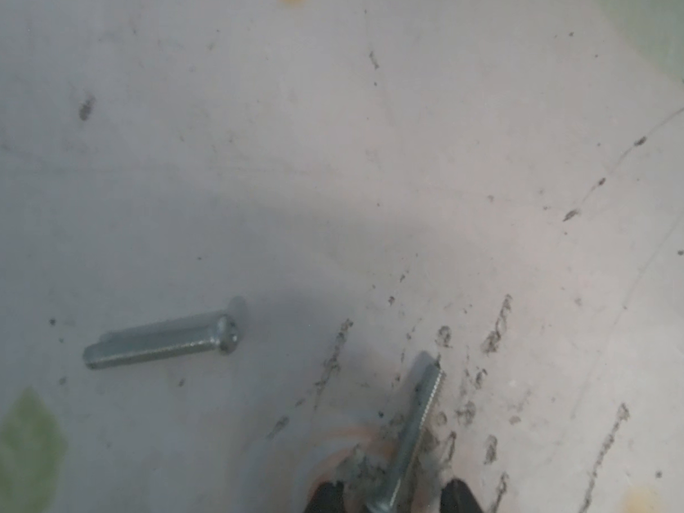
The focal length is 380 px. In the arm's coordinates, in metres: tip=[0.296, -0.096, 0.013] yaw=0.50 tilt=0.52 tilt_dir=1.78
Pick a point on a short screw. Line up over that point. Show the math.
Short screw: at (381, 504)
Where the gripper would land: (388, 478)
Offset right in the image: about -0.002 m
Offset up in the image: about -0.006 m
Image right, in the arm's axes = (cos(yaw), sin(yaw)) = (cos(0.50), sin(0.50)) = (0.878, 0.479)
Image up, in the arm's axes = (-sin(yaw), cos(yaw)) = (-0.479, 0.878)
Move = offset right * image right + offset up * image up = -0.002 * (0.878, 0.479) + (-0.006) * (-0.479, 0.878) = (0.001, -0.006) m
Target = tip + move = (0.296, -0.096) + (0.001, -0.006) = (0.297, -0.102) m
Distance to move = sqrt(0.001^2 + (-0.006)^2) = 0.006 m
Lined up before moving (within 0.02 m)? 0.006 < 0.02, so yes
